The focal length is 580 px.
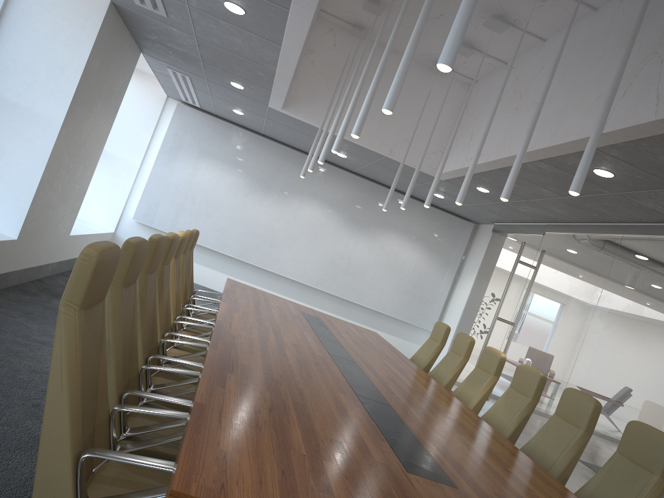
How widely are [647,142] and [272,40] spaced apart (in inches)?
140

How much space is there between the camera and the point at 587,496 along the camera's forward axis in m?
3.90

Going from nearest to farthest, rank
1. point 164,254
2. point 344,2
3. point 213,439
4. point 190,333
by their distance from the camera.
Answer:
point 213,439
point 164,254
point 190,333
point 344,2

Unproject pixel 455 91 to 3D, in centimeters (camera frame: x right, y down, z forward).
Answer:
(194, -248, 904)

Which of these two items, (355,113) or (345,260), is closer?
(355,113)

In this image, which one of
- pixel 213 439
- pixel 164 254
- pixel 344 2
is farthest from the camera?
pixel 344 2

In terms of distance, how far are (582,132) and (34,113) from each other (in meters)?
5.74

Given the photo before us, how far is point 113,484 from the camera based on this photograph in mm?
2492

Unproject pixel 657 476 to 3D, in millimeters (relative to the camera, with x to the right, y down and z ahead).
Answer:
(2018, 1414, 3568)

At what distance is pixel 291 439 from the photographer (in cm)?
247

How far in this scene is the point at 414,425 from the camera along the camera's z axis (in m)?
3.58

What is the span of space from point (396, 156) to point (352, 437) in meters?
6.60

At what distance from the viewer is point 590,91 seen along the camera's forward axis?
5.32m

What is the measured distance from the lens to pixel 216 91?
30.1 ft

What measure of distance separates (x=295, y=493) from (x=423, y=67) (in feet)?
26.4

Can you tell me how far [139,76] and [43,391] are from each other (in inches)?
335

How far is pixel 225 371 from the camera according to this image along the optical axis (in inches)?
124

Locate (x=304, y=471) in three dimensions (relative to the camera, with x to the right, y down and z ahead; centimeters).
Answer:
(-10, 84, 217)

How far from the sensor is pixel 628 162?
5349mm

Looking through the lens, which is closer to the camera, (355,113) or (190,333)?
(190,333)

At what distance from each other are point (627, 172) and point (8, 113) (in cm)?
658

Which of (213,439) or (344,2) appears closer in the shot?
(213,439)

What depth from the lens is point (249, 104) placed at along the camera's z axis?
918 cm
